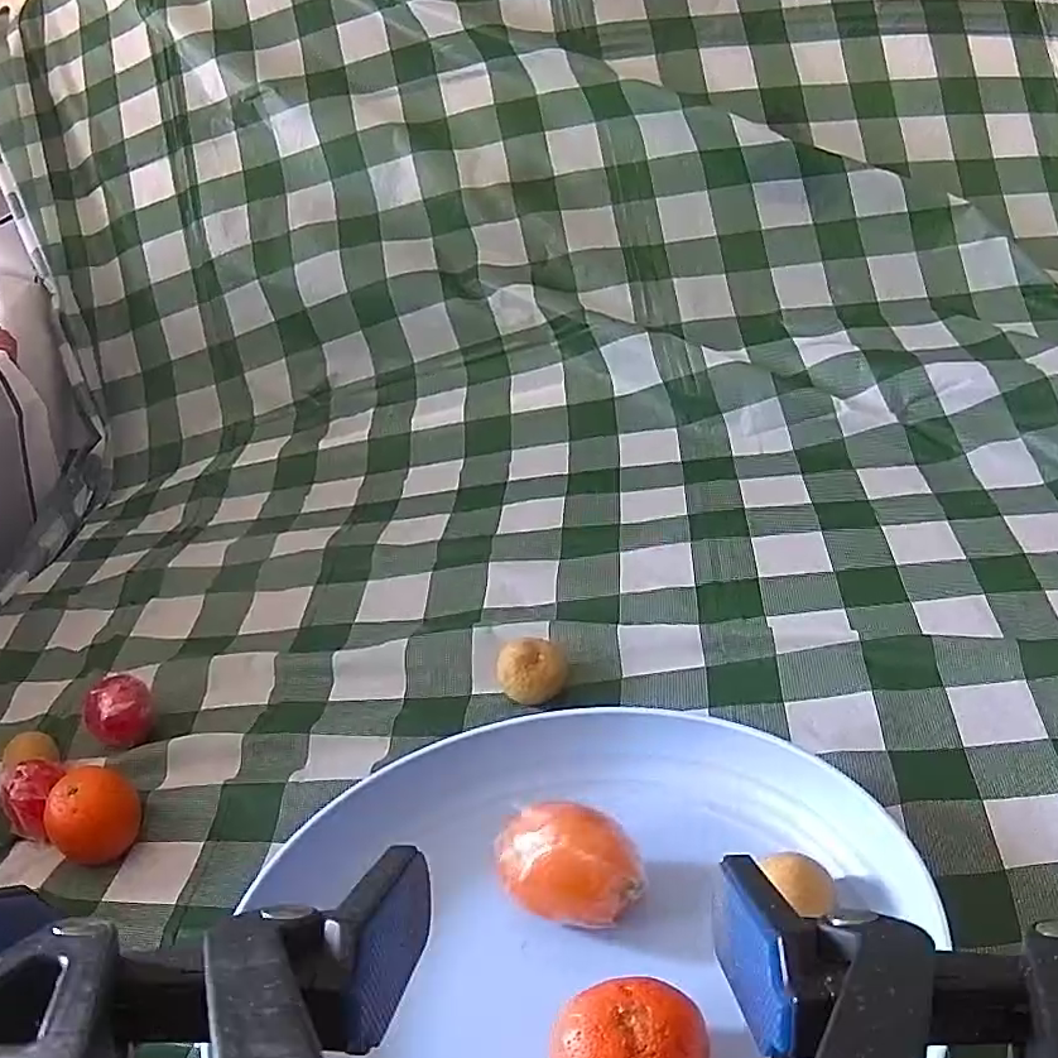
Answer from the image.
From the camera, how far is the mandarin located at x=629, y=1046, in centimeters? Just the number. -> 20.8
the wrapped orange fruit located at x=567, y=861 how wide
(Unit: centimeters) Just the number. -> 4.4
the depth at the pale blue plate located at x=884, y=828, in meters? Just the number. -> 0.252
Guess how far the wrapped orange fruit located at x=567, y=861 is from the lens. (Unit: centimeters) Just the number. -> 26.4
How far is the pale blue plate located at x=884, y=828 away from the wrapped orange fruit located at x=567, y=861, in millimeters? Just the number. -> 90
